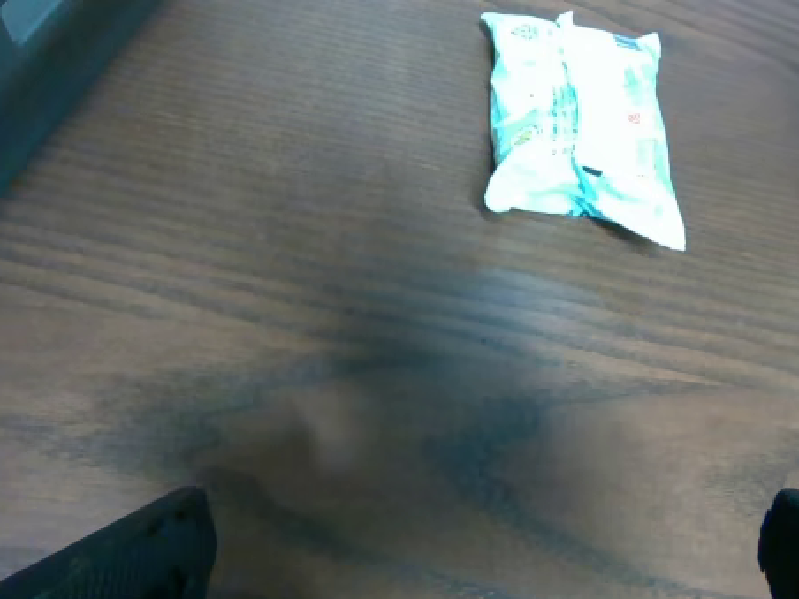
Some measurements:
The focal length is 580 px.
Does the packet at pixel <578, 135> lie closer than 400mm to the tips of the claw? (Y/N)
Y.
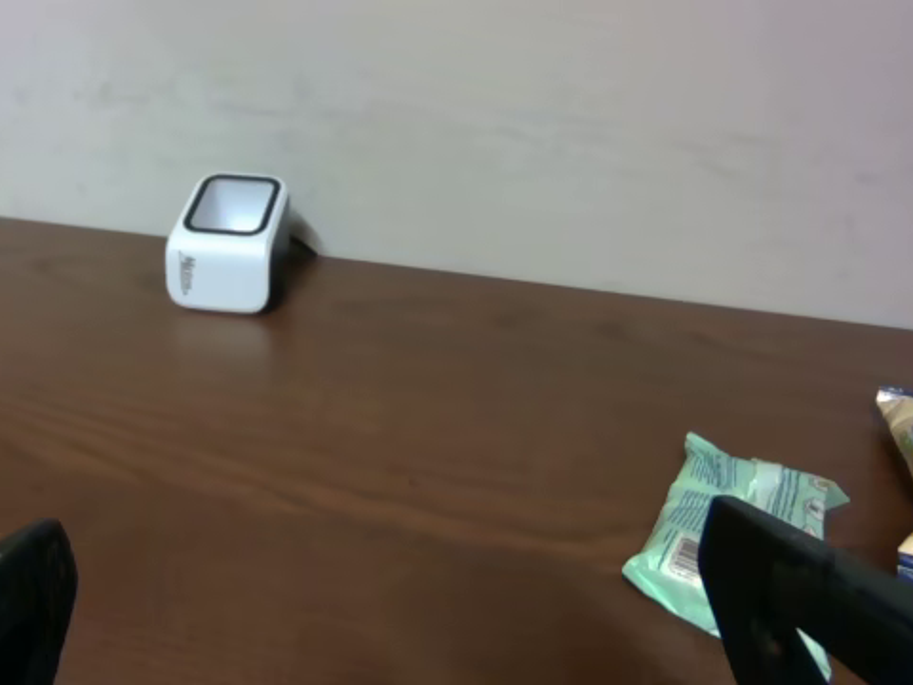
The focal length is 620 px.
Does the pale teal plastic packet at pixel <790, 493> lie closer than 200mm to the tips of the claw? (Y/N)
N.
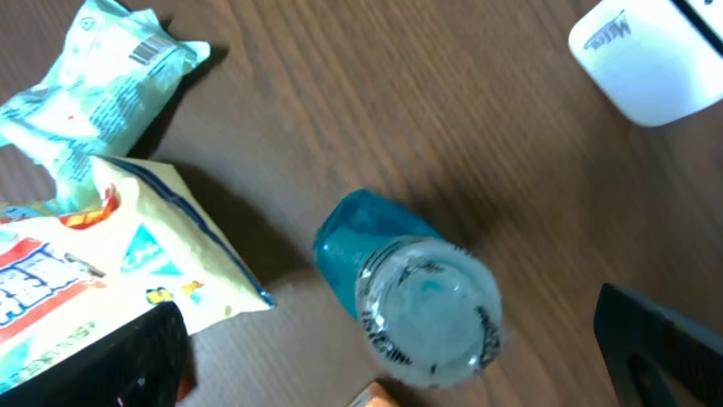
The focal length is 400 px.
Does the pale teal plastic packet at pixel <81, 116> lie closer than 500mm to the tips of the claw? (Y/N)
Y.
